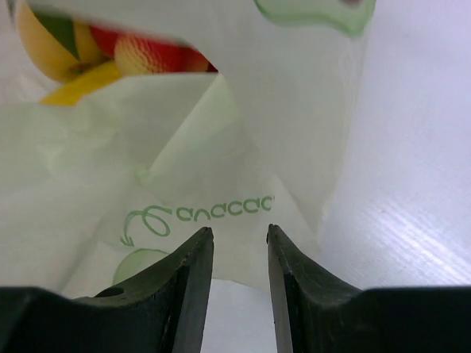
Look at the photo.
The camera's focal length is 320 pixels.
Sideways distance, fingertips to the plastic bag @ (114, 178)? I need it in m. left by 0.094 m
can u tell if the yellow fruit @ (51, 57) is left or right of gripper left
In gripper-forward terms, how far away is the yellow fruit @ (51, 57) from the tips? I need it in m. 0.137 m
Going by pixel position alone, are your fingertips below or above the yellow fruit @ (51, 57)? below
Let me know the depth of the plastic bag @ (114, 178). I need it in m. 0.228 m
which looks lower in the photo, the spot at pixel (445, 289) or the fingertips the spot at pixel (445, 289)
